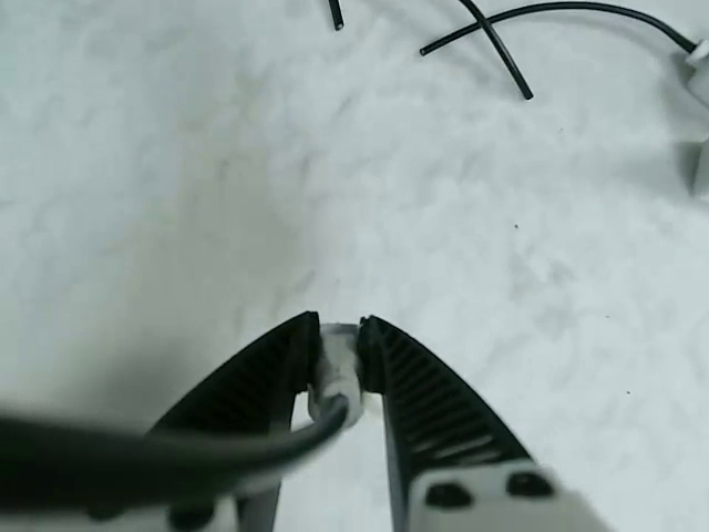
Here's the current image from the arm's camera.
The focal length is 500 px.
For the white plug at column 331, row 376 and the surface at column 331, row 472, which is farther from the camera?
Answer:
The surface at column 331, row 472
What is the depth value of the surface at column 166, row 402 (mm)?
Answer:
190 mm
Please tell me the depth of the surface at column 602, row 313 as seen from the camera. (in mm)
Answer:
205 mm
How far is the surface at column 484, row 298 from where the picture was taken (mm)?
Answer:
204 mm
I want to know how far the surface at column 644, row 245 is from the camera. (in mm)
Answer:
212 mm
